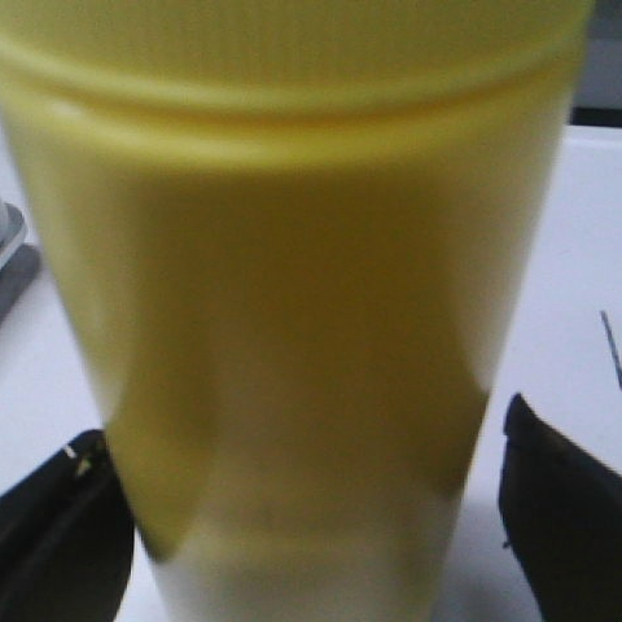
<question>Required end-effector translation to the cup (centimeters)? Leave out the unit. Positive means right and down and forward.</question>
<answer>[-0.4, -5.9, -4.0]</answer>
